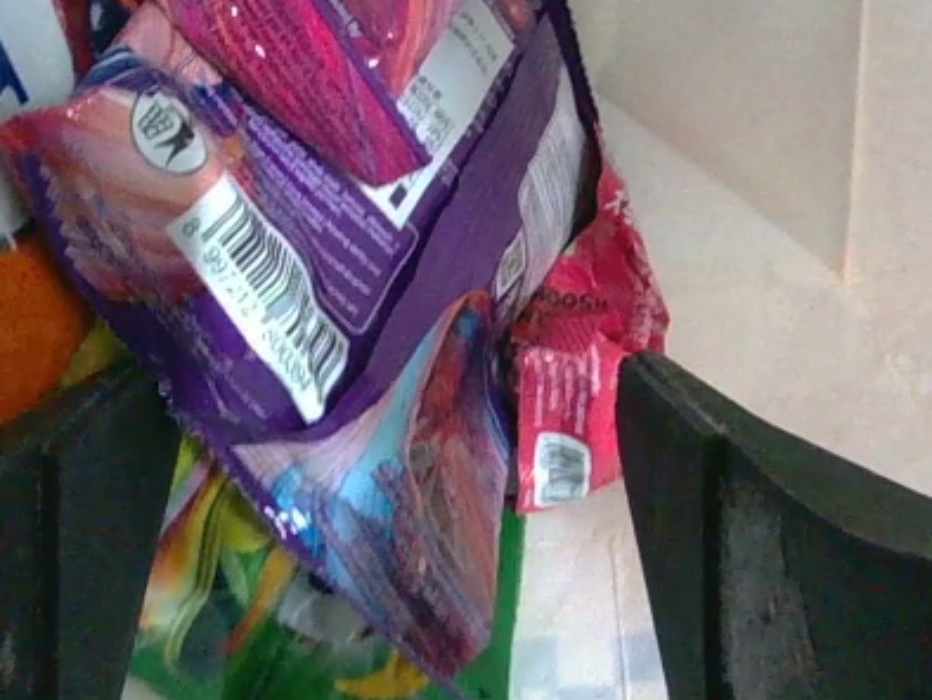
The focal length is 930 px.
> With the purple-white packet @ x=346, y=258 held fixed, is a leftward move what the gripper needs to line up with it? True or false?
true
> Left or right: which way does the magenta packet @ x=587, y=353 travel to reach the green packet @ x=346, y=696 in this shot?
left
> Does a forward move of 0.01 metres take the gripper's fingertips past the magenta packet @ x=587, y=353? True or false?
false
